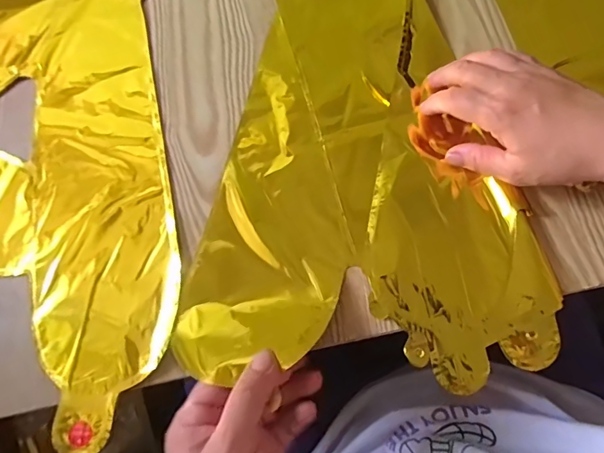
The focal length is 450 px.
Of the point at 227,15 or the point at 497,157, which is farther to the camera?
the point at 227,15

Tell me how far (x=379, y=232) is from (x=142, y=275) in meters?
0.175

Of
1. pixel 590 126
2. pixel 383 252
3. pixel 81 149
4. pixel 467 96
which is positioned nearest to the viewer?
pixel 590 126

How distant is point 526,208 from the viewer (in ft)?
1.037

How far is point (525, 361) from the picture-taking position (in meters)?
0.301

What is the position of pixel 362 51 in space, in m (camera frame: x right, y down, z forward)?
(0.052, -0.150, 0.371)

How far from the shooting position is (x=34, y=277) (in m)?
0.367

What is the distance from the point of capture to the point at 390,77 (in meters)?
0.359

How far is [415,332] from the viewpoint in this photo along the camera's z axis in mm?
313

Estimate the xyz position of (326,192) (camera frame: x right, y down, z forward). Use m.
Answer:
(0.020, -0.027, 0.349)

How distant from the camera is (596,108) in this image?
0.853 ft

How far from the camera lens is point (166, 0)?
0.417 metres

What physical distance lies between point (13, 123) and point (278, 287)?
0.265 meters

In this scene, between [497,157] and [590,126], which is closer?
[590,126]

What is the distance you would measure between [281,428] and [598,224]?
10.66 inches

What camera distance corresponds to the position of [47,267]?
369mm

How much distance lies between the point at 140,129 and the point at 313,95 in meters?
0.145

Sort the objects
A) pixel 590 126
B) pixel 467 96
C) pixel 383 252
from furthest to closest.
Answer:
1. pixel 383 252
2. pixel 467 96
3. pixel 590 126

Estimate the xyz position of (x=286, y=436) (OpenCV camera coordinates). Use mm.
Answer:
(-8, 138, 319)

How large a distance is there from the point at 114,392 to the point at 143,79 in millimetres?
247

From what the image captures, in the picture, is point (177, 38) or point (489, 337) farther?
point (177, 38)

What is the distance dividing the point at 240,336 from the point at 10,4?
0.368 m

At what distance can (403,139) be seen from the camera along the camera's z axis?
0.345m
